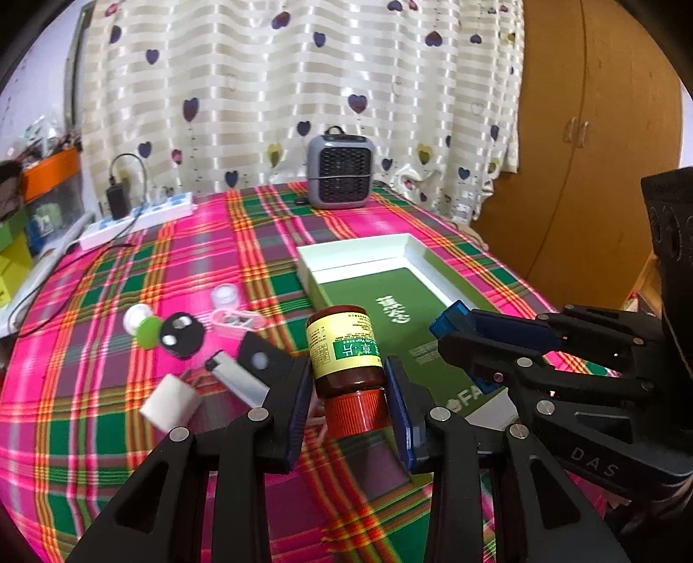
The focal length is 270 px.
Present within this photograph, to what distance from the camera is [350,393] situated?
101mm

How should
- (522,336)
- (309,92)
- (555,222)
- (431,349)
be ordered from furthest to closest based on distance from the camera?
(555,222) → (309,92) → (431,349) → (522,336)

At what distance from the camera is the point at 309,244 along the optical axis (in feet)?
1.17

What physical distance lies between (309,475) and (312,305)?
16.0 cm

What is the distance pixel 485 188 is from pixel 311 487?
1.10 metres

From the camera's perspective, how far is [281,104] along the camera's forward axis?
548 mm

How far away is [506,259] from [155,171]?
1267mm

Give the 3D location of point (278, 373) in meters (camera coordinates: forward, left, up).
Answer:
(0.177, 0.047, -0.055)

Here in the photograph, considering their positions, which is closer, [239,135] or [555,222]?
[239,135]

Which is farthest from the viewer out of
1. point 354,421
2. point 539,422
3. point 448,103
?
point 448,103

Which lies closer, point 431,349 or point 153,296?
point 431,349

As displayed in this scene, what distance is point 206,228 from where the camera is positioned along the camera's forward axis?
1.231ft

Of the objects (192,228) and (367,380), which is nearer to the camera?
(367,380)

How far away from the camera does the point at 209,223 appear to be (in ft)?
1.26

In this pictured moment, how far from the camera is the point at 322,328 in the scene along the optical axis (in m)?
0.11

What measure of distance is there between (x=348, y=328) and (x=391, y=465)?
110mm

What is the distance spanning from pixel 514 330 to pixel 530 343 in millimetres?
12

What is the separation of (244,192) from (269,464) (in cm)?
55.7

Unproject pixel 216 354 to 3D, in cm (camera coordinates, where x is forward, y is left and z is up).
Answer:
(19.4, 10.4, -4.8)

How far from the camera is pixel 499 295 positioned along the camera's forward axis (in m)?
0.30

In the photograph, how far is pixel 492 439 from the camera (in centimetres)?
6.6

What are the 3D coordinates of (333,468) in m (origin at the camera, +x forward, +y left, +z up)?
(0.146, 0.008, -0.112)

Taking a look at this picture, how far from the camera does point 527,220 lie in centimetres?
82.6
